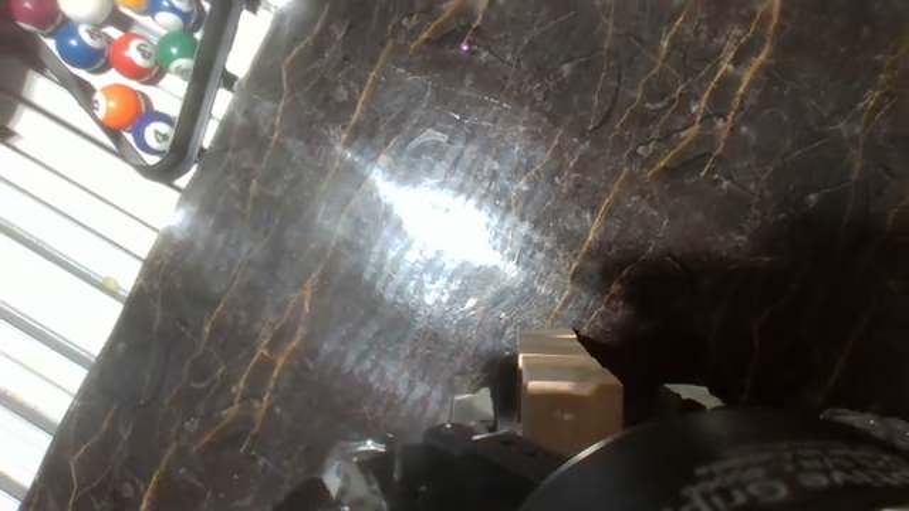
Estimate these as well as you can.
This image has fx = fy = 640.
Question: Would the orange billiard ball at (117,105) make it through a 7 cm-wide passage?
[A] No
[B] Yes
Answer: [B] Yes

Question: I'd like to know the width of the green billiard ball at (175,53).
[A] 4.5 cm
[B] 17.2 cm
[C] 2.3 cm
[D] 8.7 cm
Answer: [C] 2.3 cm

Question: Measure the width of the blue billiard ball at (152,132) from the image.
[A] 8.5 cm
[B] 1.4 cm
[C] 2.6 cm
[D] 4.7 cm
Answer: [C] 2.6 cm

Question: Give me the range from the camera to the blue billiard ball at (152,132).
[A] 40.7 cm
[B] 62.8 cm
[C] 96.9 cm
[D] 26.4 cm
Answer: [A] 40.7 cm

